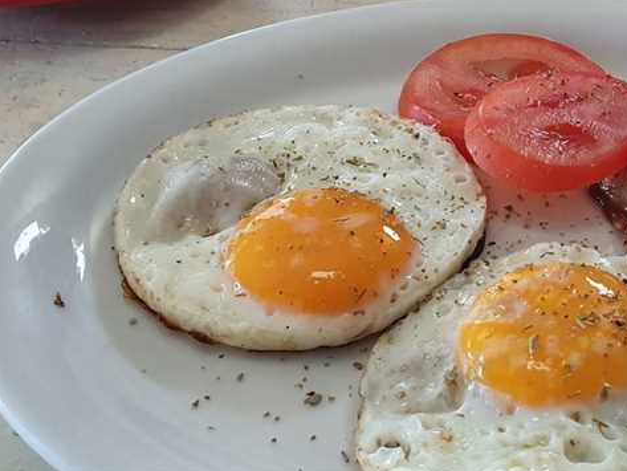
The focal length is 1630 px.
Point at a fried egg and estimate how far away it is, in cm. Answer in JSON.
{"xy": [296, 224], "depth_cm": 40.9}
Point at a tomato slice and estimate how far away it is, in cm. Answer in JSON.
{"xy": [477, 76], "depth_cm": 47.2}
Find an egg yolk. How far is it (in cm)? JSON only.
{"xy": [556, 336], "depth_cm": 38.5}
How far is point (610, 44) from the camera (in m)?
0.499
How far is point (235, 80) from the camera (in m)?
0.466
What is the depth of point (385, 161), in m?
0.440
